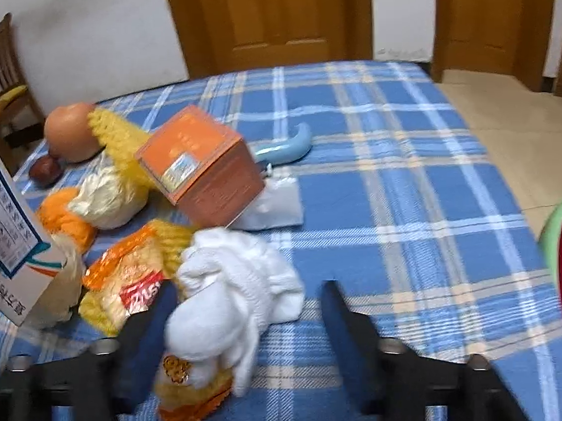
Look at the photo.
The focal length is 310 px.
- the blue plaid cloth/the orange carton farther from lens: blue plaid cloth
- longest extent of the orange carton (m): 0.062
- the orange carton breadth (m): 0.043
